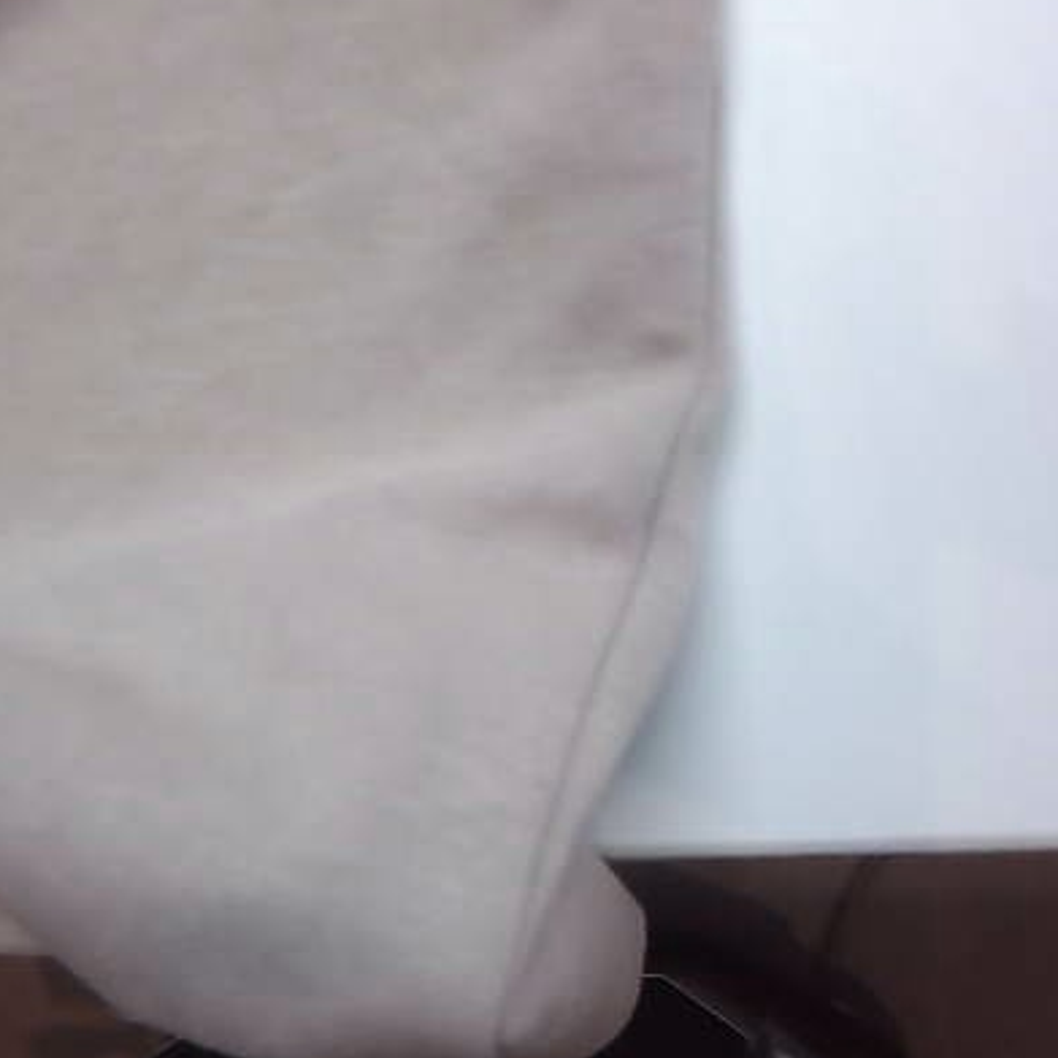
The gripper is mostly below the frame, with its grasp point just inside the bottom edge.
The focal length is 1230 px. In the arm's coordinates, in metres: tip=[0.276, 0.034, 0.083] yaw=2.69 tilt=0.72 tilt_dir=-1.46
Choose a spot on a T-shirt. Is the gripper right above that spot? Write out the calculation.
T-shirt: pixel (190, 512)
Going straight down, the gripper lands at: (347, 995)
Error right in the image: about -0.044 m
Error up in the image: about 0.045 m
Image right, in the arm's axes = (cos(yaw), sin(yaw)) = (cos(2.69), sin(2.69)) = (-0.900, 0.436)
Image up, in the arm's axes = (-sin(yaw), cos(yaw)) = (-0.436, -0.900)
Move = error right * image right + error up * image up = -0.044 * (-0.900, 0.436) + 0.045 * (-0.436, -0.900) = (0.020, -0.060) m
Target = tip + move = (0.276, 0.034) + (0.020, -0.060) = (0.296, -0.026) m
Length of the move = sqrt(0.020^2 + (-0.060)^2) = 0.063 m
Lined up (within 0.02 m)? 0.063 >= 0.02, so no
